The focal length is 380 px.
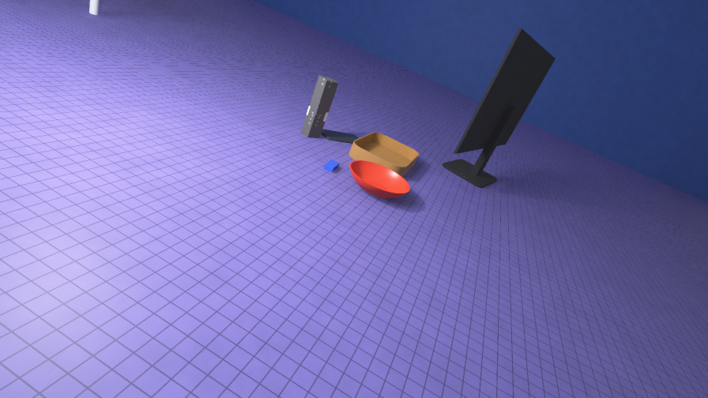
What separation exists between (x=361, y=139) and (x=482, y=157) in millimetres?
482

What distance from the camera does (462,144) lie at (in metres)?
1.16

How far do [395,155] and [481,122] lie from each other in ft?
0.95

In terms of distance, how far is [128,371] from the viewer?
14.70 inches

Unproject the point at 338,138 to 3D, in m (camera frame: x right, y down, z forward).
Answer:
(-0.049, -0.191, 1.213)

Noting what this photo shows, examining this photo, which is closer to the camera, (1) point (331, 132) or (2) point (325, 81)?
(2) point (325, 81)

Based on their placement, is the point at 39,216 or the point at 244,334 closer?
the point at 244,334

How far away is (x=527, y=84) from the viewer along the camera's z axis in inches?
54.05

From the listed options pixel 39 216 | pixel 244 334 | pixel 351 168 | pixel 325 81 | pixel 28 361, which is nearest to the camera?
pixel 28 361

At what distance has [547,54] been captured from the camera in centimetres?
136.5

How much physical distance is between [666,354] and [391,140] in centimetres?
90.6

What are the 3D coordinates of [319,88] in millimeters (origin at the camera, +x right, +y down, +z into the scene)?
(-97, -314, 1089)

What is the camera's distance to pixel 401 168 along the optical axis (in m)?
1.10

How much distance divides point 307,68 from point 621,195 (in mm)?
1971

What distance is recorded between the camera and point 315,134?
1.15 meters

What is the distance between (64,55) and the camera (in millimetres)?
999

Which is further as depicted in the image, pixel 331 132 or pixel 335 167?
pixel 331 132

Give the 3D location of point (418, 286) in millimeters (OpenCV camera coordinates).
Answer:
(114, 155, 681)

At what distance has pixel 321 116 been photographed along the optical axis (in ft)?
3.70

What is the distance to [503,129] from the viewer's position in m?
1.35

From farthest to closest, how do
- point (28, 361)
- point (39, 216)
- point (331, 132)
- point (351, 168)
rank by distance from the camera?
point (331, 132) > point (351, 168) > point (39, 216) > point (28, 361)

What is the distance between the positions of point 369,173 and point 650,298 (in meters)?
0.83

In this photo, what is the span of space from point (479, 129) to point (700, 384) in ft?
2.61
